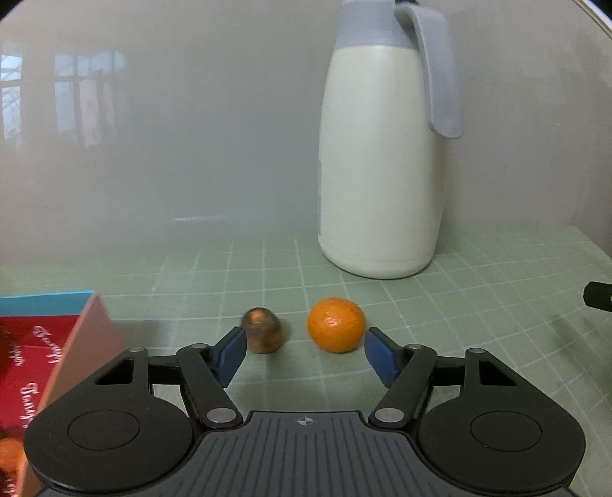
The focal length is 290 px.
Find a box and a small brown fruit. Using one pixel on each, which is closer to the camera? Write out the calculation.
Box: pixel (75, 337), depth ≈ 12.5 cm
Small brown fruit: pixel (262, 327), depth ≈ 18.9 cm
Depths: 12.5 < 18.9
Closer: box
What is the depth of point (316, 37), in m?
0.259
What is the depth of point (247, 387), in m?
0.172
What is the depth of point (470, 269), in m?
0.283
